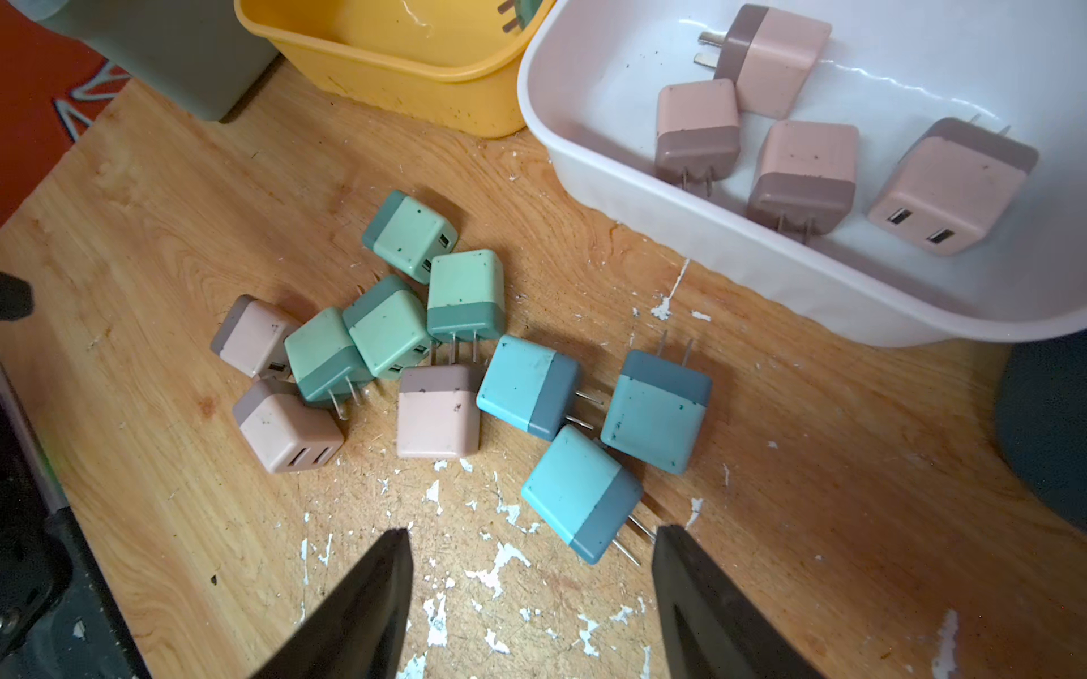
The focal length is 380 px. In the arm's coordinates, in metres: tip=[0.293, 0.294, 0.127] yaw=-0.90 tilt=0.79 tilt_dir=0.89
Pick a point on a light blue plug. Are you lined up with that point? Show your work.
Light blue plug: at (578, 490)
Going straight down, the gripper lands at: (574, 507)
Gap right in the image ≈ 0.003 m
Gap up in the image ≈ 0.007 m
Image right, in the arm's axes = (cos(yaw), sin(yaw)) = (cos(-0.90), sin(-0.90)) = (0.622, -0.783)
Image up, in the arm's axes = (-sin(yaw), cos(yaw)) = (0.783, 0.622)
Move = gap right · image right + gap up · image up = 0.003 · (0.622, -0.783) + 0.007 · (0.783, 0.622) = (0.007, 0.002) m
Goal = tip + move = (0.293, 0.294) + (0.007, 0.002) = (0.300, 0.296) m
Distance to move = √(0.007² + 0.002²) = 0.007 m
Lined up (within 0.02 m)? 0.007 < 0.02, so yes
